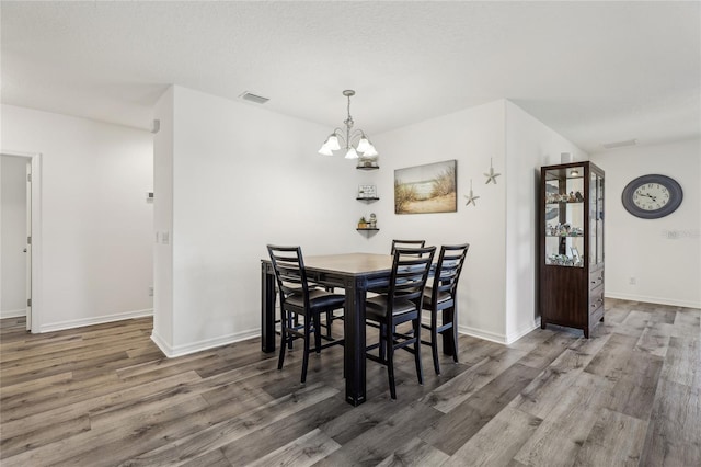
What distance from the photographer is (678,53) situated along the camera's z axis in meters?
2.58

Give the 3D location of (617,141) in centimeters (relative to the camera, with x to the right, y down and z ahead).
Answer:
(404, -138, 523)

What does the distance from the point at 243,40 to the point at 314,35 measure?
19.7 inches

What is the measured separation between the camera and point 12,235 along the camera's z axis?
4508 mm

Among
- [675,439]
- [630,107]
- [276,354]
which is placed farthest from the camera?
[630,107]

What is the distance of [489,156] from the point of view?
3588mm

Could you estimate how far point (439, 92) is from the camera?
3297 millimetres

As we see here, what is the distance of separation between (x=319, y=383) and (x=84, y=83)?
3292 mm

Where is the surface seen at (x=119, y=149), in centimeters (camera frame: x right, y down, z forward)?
(-290, -105, 434)

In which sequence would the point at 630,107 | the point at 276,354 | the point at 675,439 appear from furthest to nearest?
the point at 630,107 > the point at 276,354 > the point at 675,439

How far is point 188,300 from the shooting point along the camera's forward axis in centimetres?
324

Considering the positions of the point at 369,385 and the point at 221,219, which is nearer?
the point at 369,385

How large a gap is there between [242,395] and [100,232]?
125 inches

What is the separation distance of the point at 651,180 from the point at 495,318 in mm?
3987

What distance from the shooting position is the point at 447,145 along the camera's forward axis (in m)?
3.95

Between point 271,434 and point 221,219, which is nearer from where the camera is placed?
point 271,434

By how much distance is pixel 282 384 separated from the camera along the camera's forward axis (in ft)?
8.34

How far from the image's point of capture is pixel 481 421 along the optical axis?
206cm

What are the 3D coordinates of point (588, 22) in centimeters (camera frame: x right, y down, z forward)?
(151, -134, 220)

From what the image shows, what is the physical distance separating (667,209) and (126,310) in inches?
305

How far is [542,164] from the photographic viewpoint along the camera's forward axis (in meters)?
4.20

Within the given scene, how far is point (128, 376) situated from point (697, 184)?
7.32m

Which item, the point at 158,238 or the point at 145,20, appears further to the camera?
the point at 158,238
